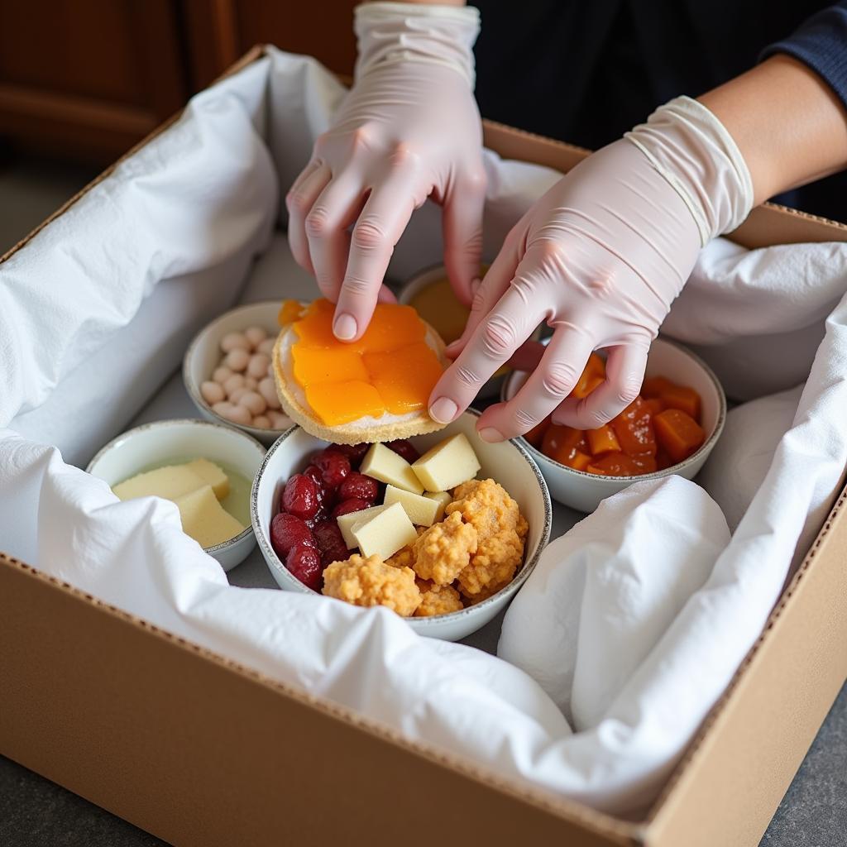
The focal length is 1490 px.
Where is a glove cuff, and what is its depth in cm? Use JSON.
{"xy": [698, 165], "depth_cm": 71.8}
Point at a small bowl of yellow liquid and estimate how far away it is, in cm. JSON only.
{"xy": [190, 480], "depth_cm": 73.4}
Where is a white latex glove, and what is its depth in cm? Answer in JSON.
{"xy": [600, 270], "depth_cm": 69.4}
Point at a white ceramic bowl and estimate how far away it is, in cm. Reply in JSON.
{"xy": [492, 465], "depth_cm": 72.5}
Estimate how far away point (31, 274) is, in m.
0.709
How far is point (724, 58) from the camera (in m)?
0.816
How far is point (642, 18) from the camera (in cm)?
81.7
